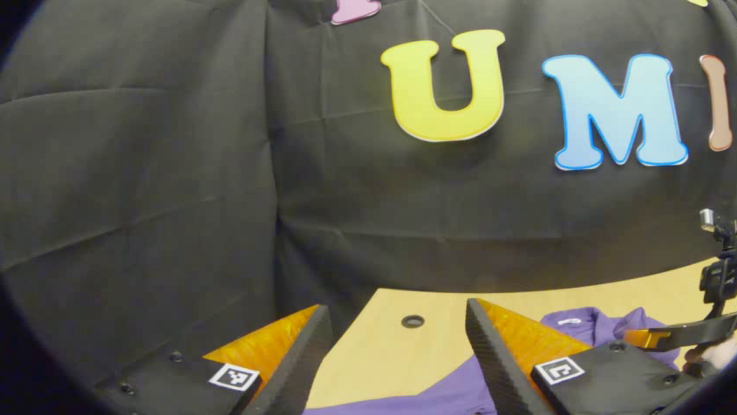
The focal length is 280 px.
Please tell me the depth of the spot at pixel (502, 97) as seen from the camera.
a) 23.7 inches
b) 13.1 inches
a
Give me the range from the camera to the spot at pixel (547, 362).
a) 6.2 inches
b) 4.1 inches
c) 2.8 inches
c
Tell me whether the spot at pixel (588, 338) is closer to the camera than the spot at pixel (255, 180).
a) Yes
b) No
a
